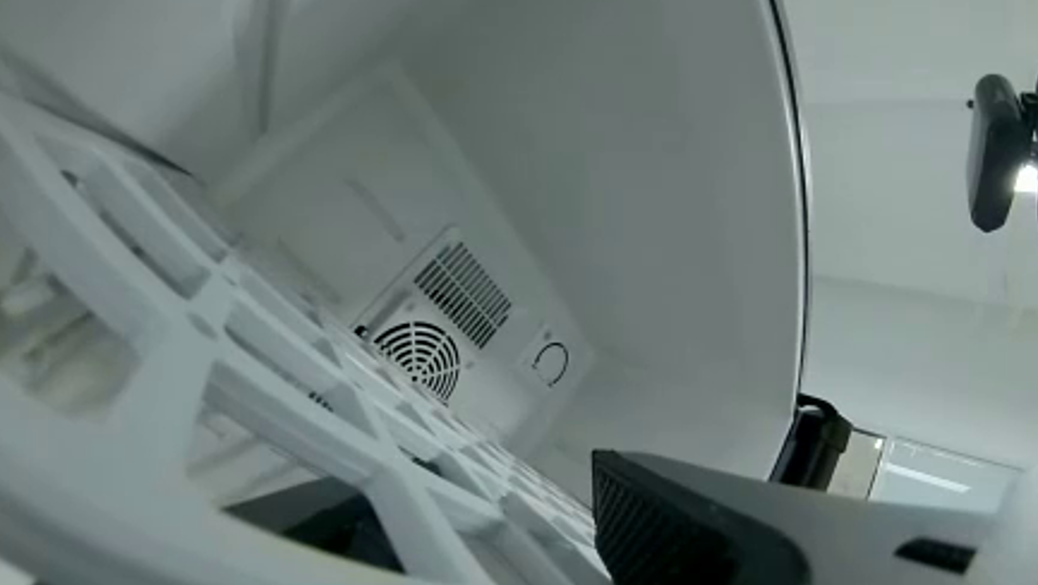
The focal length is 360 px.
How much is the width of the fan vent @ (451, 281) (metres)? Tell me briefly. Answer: The fan vent @ (451, 281) has a width of 0.045 metres.
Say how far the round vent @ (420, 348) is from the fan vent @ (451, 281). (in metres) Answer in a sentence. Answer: The segment joining the round vent @ (420, 348) and the fan vent @ (451, 281) has a length of 0.054 metres.
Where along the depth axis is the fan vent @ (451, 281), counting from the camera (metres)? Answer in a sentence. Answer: The distance between the lens and the fan vent @ (451, 281) is 0.264 metres.
